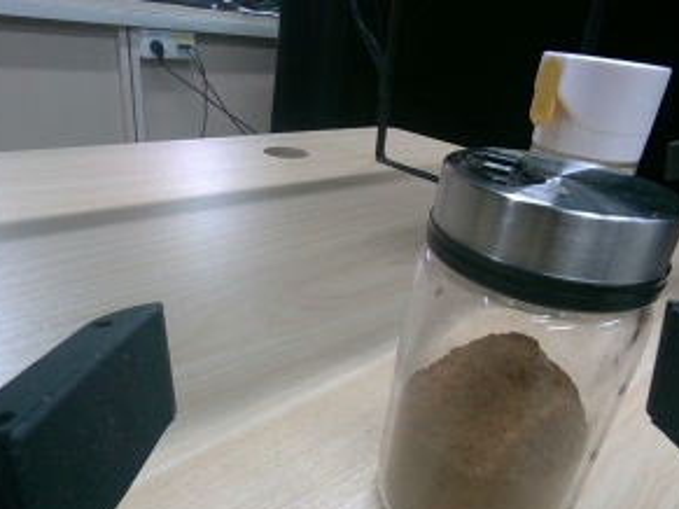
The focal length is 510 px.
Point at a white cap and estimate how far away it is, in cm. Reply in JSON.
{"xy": [598, 94], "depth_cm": 27.4}
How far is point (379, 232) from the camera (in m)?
0.392
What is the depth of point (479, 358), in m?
0.125
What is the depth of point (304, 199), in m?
0.439
